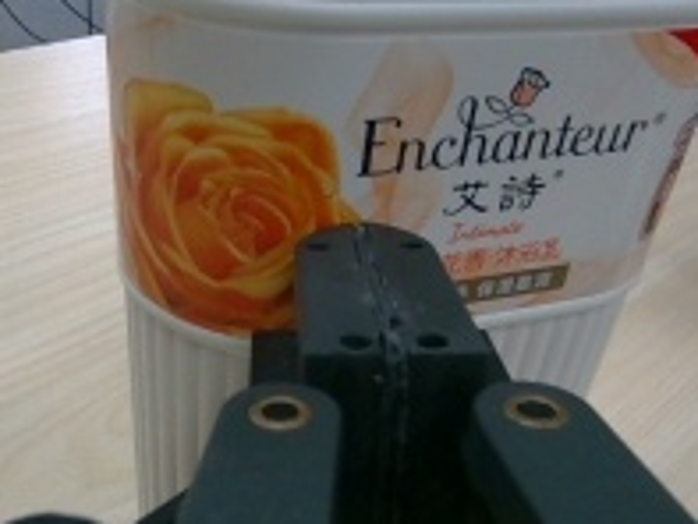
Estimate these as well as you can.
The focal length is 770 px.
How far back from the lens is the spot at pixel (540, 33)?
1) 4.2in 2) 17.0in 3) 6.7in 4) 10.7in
1) 4.2in
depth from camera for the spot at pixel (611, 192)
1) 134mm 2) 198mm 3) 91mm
1) 134mm
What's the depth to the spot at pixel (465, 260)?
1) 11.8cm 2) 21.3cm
1) 11.8cm
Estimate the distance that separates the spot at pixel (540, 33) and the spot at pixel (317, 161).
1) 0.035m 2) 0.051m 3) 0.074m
1) 0.035m
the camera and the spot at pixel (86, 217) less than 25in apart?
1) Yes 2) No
1) Yes
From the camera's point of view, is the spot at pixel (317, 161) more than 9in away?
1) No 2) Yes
1) No
